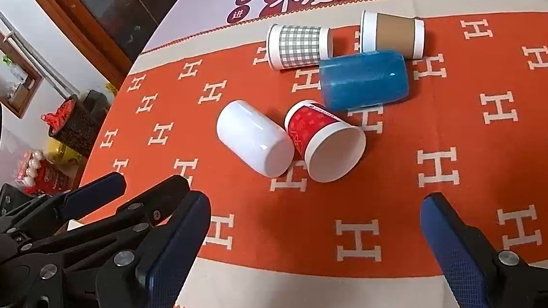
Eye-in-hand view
If the blue cup at (363, 80) is tapped gently on its right side as the camera sees it, so it shifts a bit, are the white cup at (259, 141) and the blue cup at (363, 80) further apart or closer together afterwards?
=> closer together
Would a rightward swipe starting at the blue cup at (363, 80), as seen by the camera, head toward the white cup at (259, 141)?
=> no
